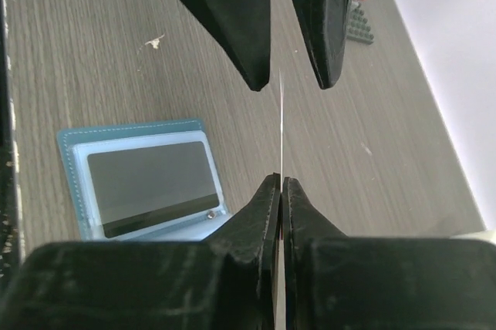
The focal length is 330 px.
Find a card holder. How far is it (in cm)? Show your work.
Pixel: (142, 176)
Edges: (69, 189), (218, 177)
Apparent span = sqrt((218 - 69)^2 + (189 - 177)^2) = 149 px
True span: about 10.0 cm
Depth = focal length * true span / apparent span = 330 * 10.0 / 149 = 22.1 cm
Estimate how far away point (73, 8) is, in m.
0.246
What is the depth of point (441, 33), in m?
0.719
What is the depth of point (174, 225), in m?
0.229
